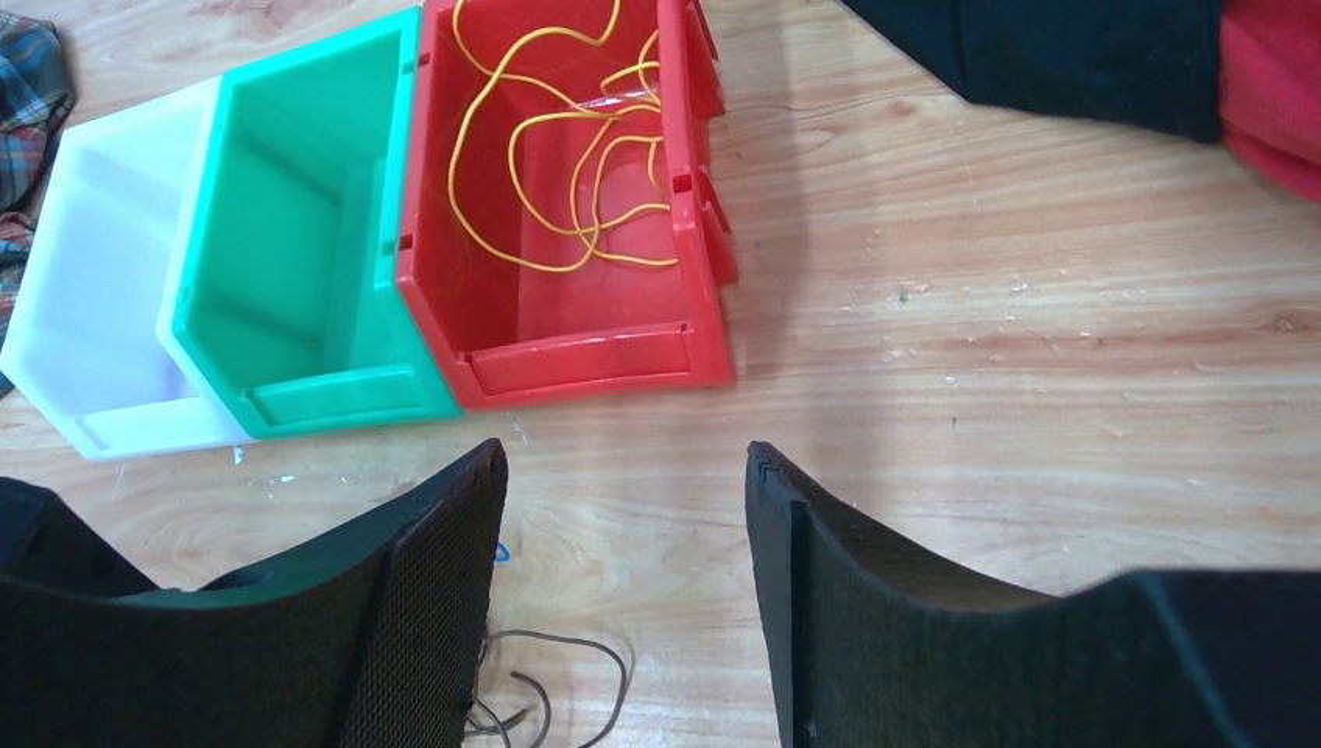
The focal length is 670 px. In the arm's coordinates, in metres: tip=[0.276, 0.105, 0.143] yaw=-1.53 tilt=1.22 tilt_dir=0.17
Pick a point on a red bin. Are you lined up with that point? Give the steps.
Red bin: at (644, 335)
Where the gripper would land if lowered vertically: (749, 520)
Error right in the picture ≈ -0.027 m
Error up in the picture ≈ 0.065 m
Picture right, in the arm's axes = (cos(yaw), sin(yaw)) = (cos(-1.53), sin(-1.53)) = (0.041, -0.999)
Picture up, in the arm's axes = (-sin(yaw), cos(yaw)) = (0.999, 0.041)
Move = error right × picture right + error up × picture up = -0.027 × (0.041, -0.999) + 0.065 × (0.999, 0.041) = (0.064, 0.030) m
Goal = tip + move = (0.276, 0.105) + (0.064, 0.030) = (0.340, 0.135) m
Length of the move = √(0.064² + 0.030²) = 0.071 m
Lined up (within 0.02 m)? 0.071 ≥ 0.02, so no
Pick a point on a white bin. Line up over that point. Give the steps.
White bin: at (130, 190)
Where the gripper would land if lowered vertically: (749, 520)
Error right in the picture ≈ -0.349 m
Error up in the picture ≈ 0.197 m
Picture right, in the arm's axes = (cos(yaw), sin(yaw)) = (cos(-1.53), sin(-1.53)) = (0.041, -0.999)
Picture up, in the arm's axes = (-sin(yaw), cos(yaw)) = (0.999, 0.041)
Move = error right × picture right + error up × picture up = -0.349 × (0.041, -0.999) + 0.197 × (0.999, 0.041) = (0.182, 0.357) m
Goal = tip + move = (0.276, 0.105) + (0.182, 0.357) = (0.458, 0.462) m
Length of the move = √(0.182² + 0.357²) = 0.401 m
Lined up before moving (within 0.02 m)? 0.401 ≥ 0.02, so no
